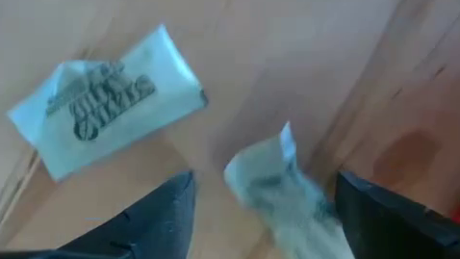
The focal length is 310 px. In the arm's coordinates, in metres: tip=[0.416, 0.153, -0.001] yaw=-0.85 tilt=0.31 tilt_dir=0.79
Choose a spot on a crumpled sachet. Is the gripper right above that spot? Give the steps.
Crumpled sachet: pixel (289, 207)
Spot straight below the gripper: (269, 183)
Error right in the image ~ 0.006 m
Error up in the image ~ -0.008 m
Image right, in the arm's axes = (cos(yaw), sin(yaw)) = (cos(-0.85), sin(-0.85)) = (0.660, -0.751)
Image up, in the arm's axes = (-sin(yaw), cos(yaw)) = (0.751, 0.660)
Move = error right * image right + error up * image up = 0.006 * (0.660, -0.751) + (-0.008) * (0.751, 0.660) = (-0.002, -0.010) m
Target = tip + move = (0.416, 0.153) + (-0.002, -0.010) = (0.414, 0.143) m
Distance to move = sqrt((-0.002)**2 + (-0.010)**2) = 0.010 m
Lined up (within 0.02 m)? 0.010 < 0.02, so yes
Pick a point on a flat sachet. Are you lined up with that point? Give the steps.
Flat sachet: pixel (104, 100)
Spot straight below the gripper: (269, 183)
Error right in the image ~ -0.053 m
Error up in the image ~ 0.027 m
Image right, in the arm's axes = (cos(yaw), sin(yaw)) = (cos(-0.85), sin(-0.85)) = (0.660, -0.751)
Image up, in the arm's axes = (-sin(yaw), cos(yaw)) = (0.751, 0.660)
Move = error right * image right + error up * image up = -0.053 * (0.660, -0.751) + 0.027 * (0.751, 0.660) = (-0.015, 0.058) m
Target = tip + move = (0.416, 0.153) + (-0.015, 0.058) = (0.401, 0.211) m
Distance to move = sqrt((-0.015)**2 + 0.058**2) = 0.060 m
Lined up (within 0.02 m)? 0.060 >= 0.02, so no
